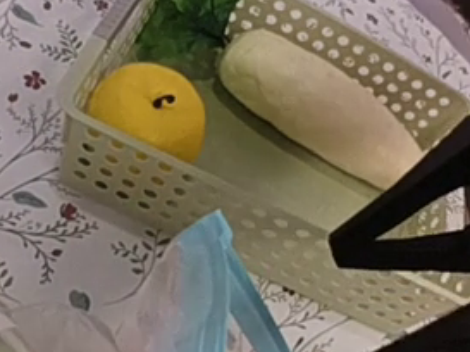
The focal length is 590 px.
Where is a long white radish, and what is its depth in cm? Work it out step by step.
Pixel: (295, 90)
Opposite edges: (296, 142), (343, 74)
Apparent size = sqrt((343 - 296)**2 + (142 - 74)**2) = 83 px
Real size ~ 6.5 cm
Depth = focal length * real size / apparent size = 590 * 6.5 / 83 = 46.2 cm
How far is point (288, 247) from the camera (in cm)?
35.5
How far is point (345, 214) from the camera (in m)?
0.455
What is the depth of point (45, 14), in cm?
44.2
